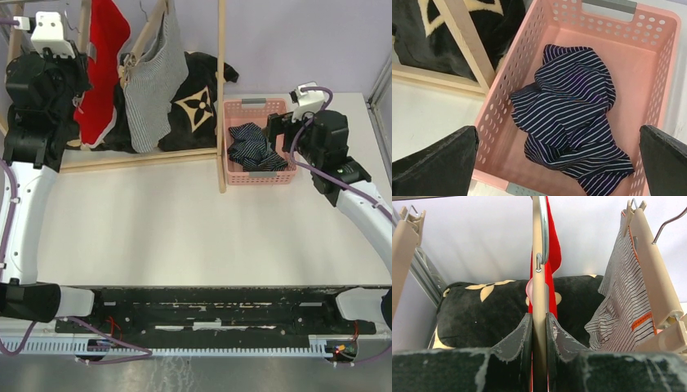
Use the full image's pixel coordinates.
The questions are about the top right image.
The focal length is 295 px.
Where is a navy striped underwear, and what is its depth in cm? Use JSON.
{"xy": [573, 117], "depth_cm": 34.5}
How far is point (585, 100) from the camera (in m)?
0.38
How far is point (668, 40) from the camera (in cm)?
43.2
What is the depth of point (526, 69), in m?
0.45
